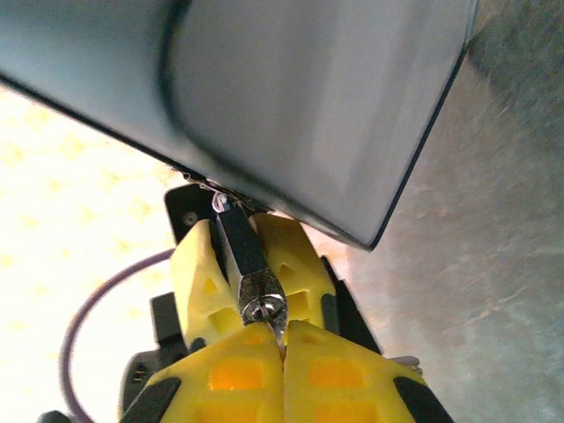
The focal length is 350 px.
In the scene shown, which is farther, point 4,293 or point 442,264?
point 4,293

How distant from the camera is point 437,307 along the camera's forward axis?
0.263 m

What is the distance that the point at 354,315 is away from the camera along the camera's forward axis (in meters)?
0.168

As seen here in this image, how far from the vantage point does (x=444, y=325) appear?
25.4 centimetres

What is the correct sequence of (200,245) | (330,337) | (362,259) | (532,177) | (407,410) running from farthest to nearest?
1. (362,259)
2. (532,177)
3. (200,245)
4. (330,337)
5. (407,410)

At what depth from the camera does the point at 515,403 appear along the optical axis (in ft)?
0.586

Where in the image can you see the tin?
(308, 106)

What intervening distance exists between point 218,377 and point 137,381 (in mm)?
190

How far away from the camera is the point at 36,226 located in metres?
0.709

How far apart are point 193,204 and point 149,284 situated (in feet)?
1.922

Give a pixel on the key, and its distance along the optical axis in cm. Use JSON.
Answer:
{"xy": [279, 331], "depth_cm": 8.4}

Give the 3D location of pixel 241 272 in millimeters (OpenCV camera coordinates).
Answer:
(-11, 16, 88)

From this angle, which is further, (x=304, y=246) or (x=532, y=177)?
(x=532, y=177)

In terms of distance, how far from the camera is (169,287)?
2.344 feet

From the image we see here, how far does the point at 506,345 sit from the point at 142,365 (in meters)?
0.223

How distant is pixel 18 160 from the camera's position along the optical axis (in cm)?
69.6

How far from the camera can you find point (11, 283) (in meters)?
0.717

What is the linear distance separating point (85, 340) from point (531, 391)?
0.801 metres

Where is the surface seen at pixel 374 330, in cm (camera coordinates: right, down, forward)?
(12.6, 17.2, 48.7)
